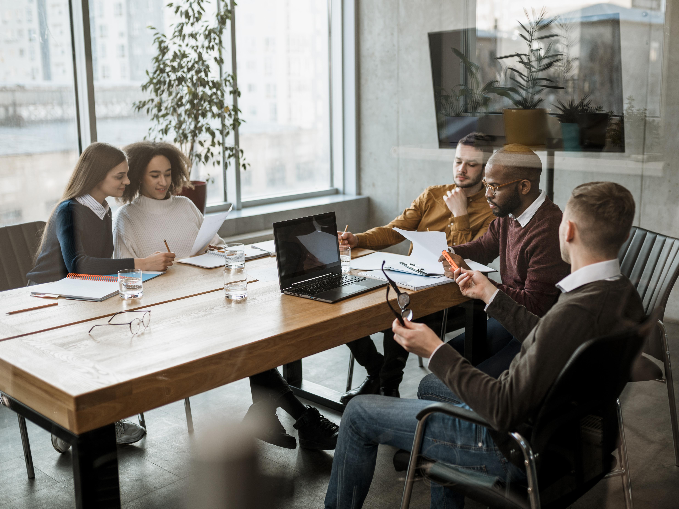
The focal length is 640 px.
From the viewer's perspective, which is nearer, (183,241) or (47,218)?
(183,241)

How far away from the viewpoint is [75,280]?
7.59 ft

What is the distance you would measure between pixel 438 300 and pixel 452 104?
1.16 m

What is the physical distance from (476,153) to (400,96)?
67 cm

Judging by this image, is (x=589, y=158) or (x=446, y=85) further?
(x=446, y=85)

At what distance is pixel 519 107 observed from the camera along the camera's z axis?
2.56m

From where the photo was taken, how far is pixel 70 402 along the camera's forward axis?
4.48ft

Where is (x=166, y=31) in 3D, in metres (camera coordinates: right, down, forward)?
(-1.12, -1.45, 4.17)

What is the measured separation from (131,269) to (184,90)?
2240 millimetres

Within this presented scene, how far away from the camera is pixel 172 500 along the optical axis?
7.22 ft

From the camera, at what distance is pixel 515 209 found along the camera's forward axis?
2.38 metres

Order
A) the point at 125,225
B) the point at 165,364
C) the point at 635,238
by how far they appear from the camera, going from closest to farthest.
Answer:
the point at 165,364, the point at 635,238, the point at 125,225

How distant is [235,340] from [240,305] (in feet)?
1.09

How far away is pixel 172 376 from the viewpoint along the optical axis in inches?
60.1

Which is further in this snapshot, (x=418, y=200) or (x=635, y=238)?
(x=418, y=200)

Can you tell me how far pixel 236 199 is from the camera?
13.0ft

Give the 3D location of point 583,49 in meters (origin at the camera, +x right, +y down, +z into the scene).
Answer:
(0.91, -0.77, 2.35)

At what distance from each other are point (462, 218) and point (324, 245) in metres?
0.84

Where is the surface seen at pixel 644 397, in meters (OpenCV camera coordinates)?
(1.34, 0.63, 2.75)

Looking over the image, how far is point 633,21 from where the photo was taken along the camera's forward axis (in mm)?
2203

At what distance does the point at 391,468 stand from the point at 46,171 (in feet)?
9.20

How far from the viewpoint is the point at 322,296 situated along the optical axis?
2082mm

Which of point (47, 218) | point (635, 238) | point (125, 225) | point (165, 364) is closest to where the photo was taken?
point (165, 364)
